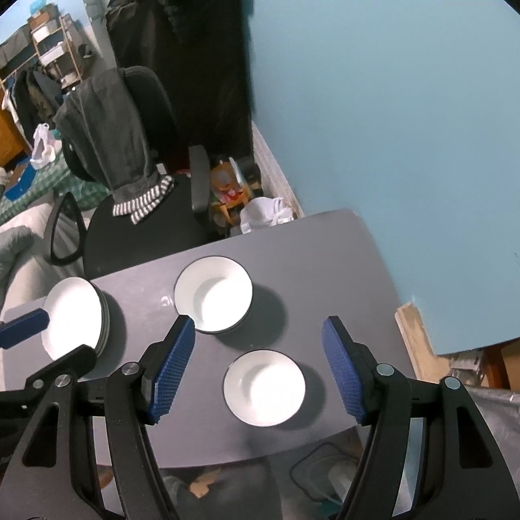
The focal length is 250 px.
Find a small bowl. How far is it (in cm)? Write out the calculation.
Location: (213, 289)
Endpoints: (186, 267), (242, 319)
Apparent size = √((242 − 186)² + (319 − 267)²) = 76 px
Real size ≈ 11.7 cm
Distance = focal length × real size ÷ apparent size = 250 × 11.7 ÷ 76 = 38.5 cm
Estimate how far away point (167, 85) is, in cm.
72.1
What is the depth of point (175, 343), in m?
0.09
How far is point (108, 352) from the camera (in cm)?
36.4
